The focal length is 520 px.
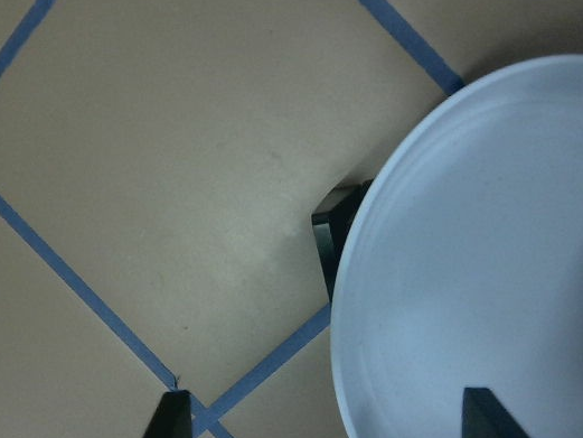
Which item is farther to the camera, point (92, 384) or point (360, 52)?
point (92, 384)

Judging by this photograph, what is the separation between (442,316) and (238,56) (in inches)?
6.44

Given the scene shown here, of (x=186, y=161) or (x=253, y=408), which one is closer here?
(x=186, y=161)

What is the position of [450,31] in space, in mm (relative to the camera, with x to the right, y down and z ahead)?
(76, -89, 249)

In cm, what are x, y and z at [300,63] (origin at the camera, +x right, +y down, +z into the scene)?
(0.5, -7.9, 26.4)

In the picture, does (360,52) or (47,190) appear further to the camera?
(47,190)

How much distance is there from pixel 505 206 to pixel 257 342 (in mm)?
154

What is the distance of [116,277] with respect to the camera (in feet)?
1.009

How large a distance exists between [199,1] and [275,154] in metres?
0.087

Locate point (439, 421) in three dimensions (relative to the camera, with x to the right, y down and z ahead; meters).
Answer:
(0.066, 0.090, 0.232)

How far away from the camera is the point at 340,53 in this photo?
0.260 meters

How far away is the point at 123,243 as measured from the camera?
302mm

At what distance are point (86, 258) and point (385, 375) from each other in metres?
0.189

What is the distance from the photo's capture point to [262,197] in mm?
282

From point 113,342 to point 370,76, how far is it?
21.6cm

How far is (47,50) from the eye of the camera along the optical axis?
0.942 feet

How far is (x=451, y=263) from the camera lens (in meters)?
0.233

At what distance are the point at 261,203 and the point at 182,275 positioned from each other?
2.53 inches

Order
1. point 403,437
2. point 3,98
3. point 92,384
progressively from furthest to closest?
point 92,384
point 3,98
point 403,437

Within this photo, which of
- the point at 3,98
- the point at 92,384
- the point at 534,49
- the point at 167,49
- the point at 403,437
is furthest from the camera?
the point at 92,384

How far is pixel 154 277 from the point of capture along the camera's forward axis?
303 mm

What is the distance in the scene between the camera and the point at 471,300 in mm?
238

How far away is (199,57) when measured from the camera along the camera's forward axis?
273 mm
